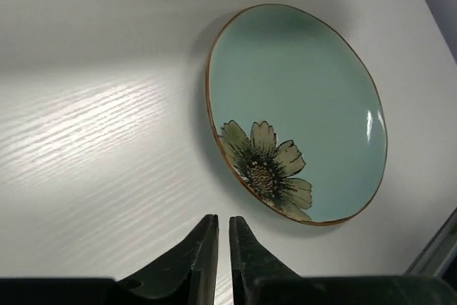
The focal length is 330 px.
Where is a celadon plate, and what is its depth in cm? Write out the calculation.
Position in the image: (301, 104)
Edges: (268, 4), (323, 224)
Apparent size = sqrt((323 - 268)**2 + (224 - 4)**2) = 227 px
Real size ~ 20.1 cm
Depth = focal length * real size / apparent size = 330 * 20.1 / 227 = 29.2 cm
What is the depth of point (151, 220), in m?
0.224
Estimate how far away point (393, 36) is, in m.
0.404
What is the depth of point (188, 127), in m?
0.250
